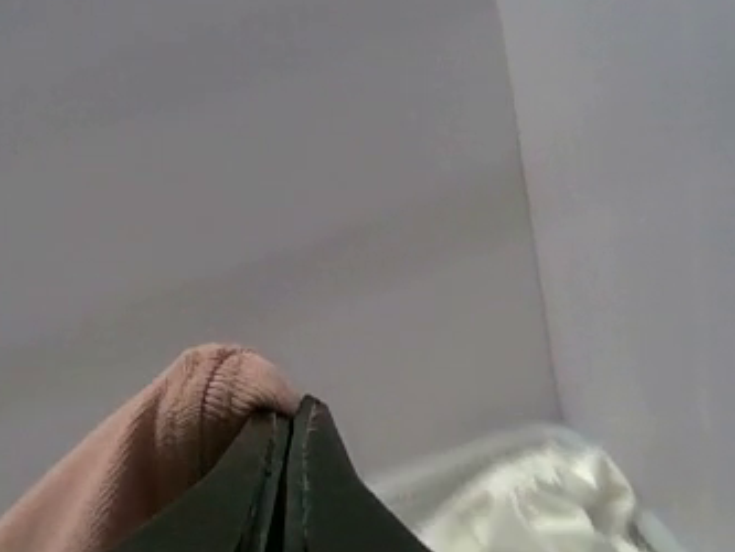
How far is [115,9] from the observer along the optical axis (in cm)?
62.4

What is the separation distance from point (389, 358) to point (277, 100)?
26.1cm

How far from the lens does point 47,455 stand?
738 millimetres

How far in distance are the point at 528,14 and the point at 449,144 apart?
0.413 ft

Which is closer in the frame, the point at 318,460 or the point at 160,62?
the point at 318,460

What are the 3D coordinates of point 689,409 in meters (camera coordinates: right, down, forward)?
(0.226, 0.094, 0.612)

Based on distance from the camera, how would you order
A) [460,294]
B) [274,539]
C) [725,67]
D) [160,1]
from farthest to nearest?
1. [460,294]
2. [160,1]
3. [725,67]
4. [274,539]

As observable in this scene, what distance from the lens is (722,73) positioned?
17.83 inches

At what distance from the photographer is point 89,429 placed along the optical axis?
74.0cm

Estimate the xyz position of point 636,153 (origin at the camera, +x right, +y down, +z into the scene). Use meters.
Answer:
(0.172, -0.078, 0.567)

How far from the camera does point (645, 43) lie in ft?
1.688

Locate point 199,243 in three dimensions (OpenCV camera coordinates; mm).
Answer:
(-138, -26, 706)

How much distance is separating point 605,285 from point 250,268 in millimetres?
288

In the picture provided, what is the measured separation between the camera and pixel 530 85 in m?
0.698

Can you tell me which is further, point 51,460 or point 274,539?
point 51,460

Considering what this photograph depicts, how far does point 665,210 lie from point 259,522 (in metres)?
0.509

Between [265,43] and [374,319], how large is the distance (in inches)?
10.16

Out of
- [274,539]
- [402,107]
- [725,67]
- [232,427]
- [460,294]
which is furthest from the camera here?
[460,294]

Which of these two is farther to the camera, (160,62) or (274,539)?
(160,62)

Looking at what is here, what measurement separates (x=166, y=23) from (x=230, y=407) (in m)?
0.555

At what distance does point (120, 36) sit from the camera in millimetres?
631

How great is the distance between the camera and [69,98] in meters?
0.636

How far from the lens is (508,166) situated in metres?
0.759
